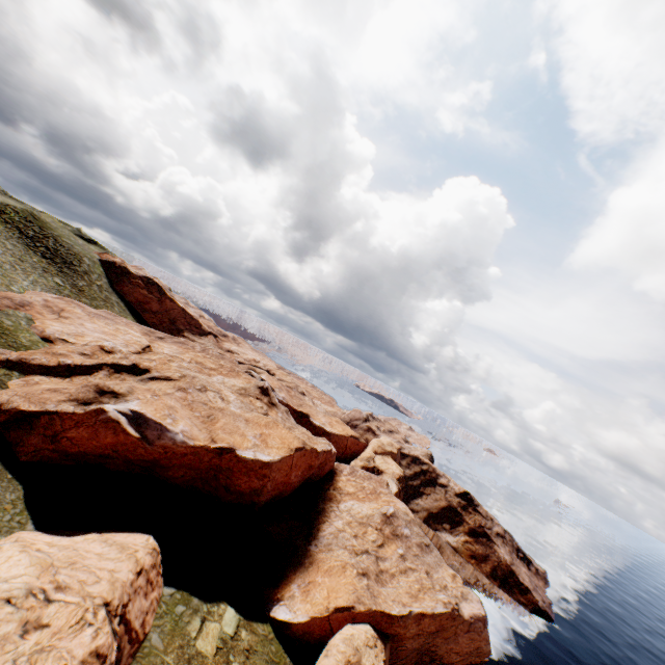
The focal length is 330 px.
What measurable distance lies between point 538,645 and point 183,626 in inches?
2077

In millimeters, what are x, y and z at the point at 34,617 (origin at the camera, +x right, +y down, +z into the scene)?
(-12982, 12438, 14500)

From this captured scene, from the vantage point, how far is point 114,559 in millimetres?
19891

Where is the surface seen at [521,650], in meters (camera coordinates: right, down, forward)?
(24.90, 42.05, 43.91)

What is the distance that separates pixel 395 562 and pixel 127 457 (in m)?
30.1

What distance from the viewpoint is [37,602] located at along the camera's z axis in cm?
1503

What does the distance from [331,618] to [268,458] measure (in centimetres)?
1403

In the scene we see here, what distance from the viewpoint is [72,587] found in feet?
54.3

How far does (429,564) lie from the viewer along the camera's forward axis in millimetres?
38719

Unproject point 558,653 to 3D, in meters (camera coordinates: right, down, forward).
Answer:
(32.58, 46.21, 47.94)

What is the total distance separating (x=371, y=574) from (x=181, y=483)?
2100 centimetres

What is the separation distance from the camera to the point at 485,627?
108 ft

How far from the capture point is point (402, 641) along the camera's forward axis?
29.6m

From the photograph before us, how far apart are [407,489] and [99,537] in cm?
6383

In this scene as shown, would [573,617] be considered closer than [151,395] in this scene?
No

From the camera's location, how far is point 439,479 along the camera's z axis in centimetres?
7231

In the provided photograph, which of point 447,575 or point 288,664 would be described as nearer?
point 288,664

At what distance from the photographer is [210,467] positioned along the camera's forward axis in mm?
31672

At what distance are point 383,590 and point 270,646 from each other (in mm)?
11524

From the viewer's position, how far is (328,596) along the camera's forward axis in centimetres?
2925

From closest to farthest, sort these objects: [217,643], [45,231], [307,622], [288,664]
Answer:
[217,643] → [288,664] → [307,622] → [45,231]

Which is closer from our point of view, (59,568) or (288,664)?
(59,568)

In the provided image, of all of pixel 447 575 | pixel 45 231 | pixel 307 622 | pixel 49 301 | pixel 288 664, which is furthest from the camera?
pixel 45 231
